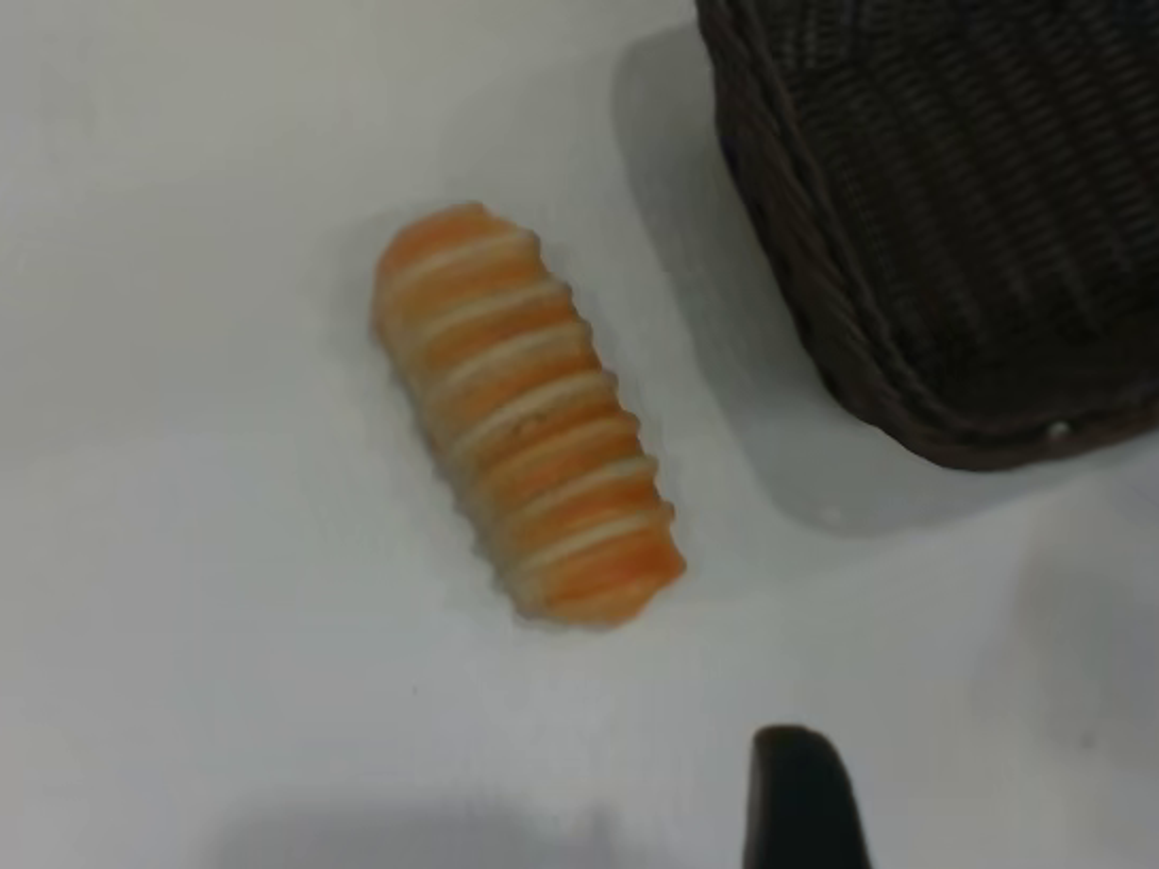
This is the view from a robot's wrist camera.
(1) The bread at (526,440) — real length? A rough figure will do.
Solution: 149 mm
(2) Across, is the bread at (526,440) bigger than 100 mm? (Y/N)
Solution: N
(3) Let me know the depth of the bread at (526,440). A rough figure will do.
Solution: 408 mm
